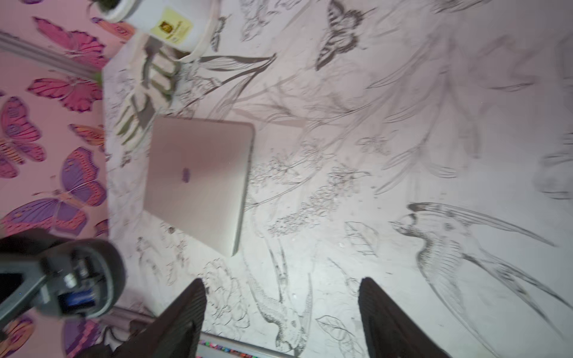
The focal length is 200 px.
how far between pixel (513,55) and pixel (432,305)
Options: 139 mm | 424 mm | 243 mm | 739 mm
243 mm

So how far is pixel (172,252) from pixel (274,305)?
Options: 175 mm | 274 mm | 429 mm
274 mm

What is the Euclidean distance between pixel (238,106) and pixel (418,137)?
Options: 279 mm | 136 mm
279 mm

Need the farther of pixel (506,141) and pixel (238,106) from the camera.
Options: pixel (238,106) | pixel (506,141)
pixel (238,106)

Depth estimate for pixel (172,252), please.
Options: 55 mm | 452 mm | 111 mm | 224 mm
452 mm

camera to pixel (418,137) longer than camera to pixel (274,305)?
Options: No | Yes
No

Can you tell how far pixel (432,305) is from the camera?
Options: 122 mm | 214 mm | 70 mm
214 mm

